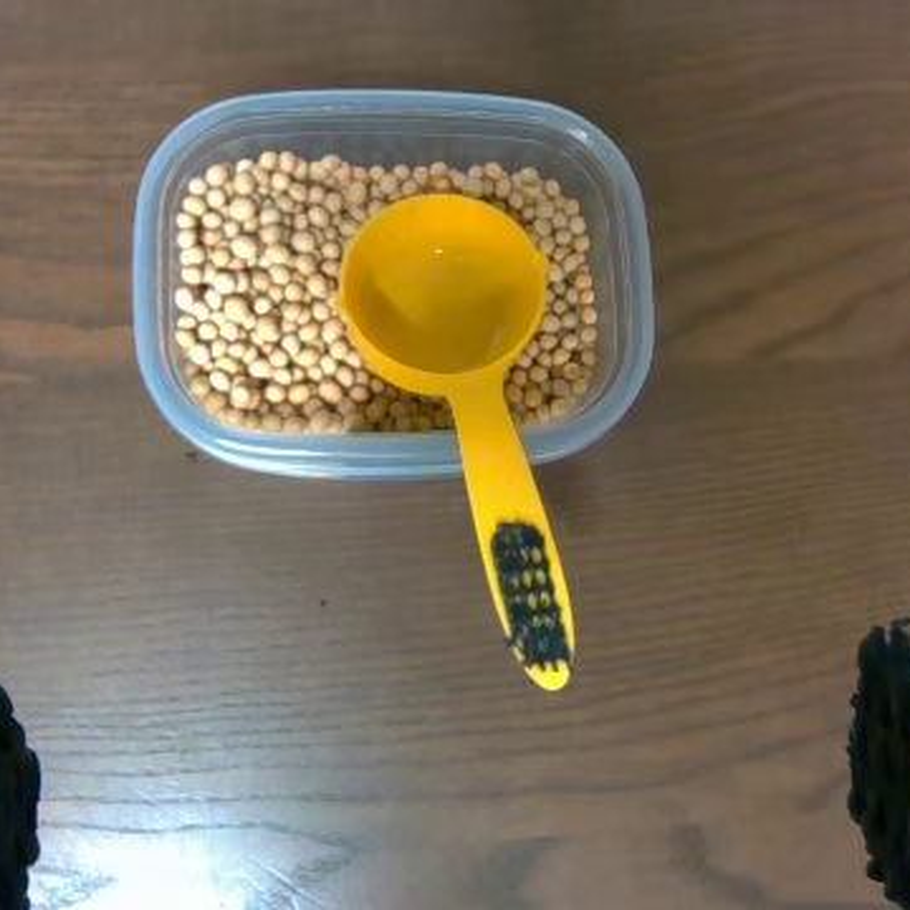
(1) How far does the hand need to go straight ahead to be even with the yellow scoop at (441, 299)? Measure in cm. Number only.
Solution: 19.6
